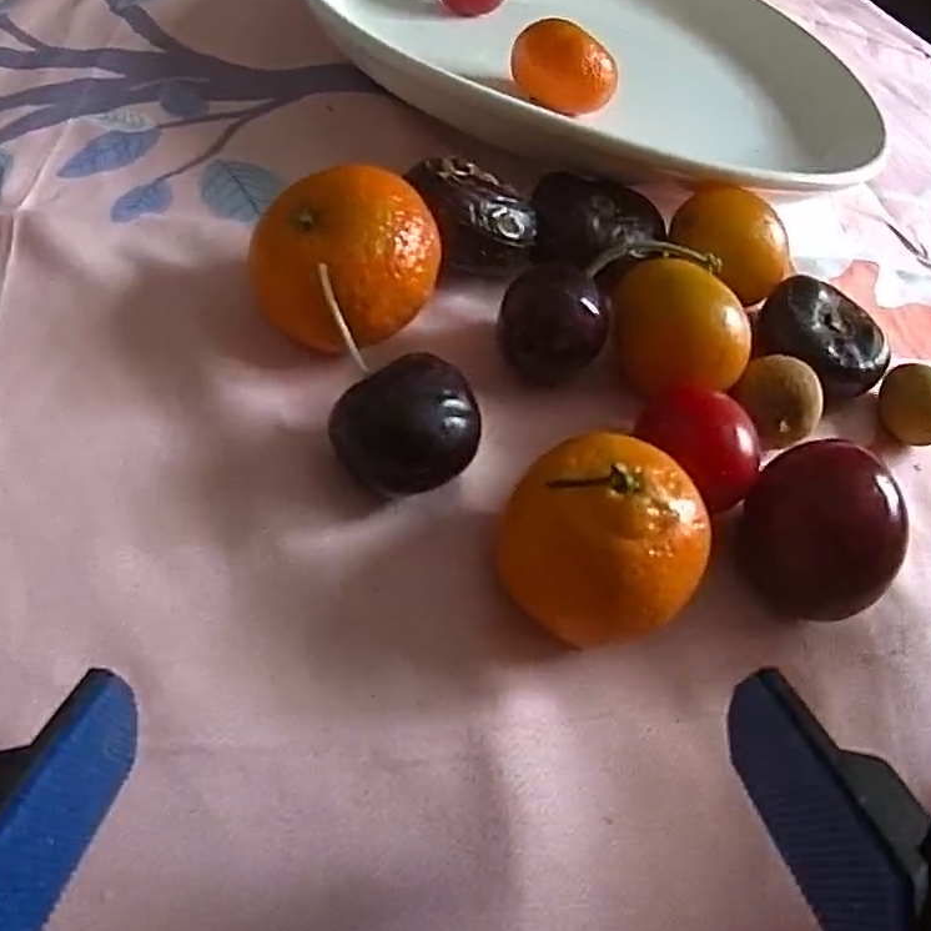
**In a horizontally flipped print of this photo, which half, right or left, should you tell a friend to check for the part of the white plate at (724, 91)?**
left

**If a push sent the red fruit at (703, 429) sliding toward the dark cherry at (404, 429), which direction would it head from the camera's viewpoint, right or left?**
left

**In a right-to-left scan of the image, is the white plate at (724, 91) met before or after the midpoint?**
before

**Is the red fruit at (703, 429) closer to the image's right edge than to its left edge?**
yes

